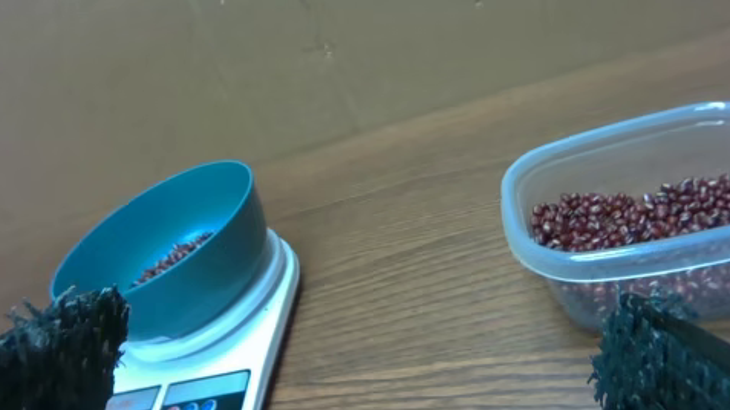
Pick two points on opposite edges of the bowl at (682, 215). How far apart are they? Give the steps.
True span ≈ 12.2 cm
Endpoints: (659, 114), (706, 316)
Span in the image = √((706 - 659)² + (316 - 114)²) = 207 px
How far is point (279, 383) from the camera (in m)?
0.339
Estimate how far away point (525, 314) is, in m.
0.313
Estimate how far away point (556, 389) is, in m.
0.264
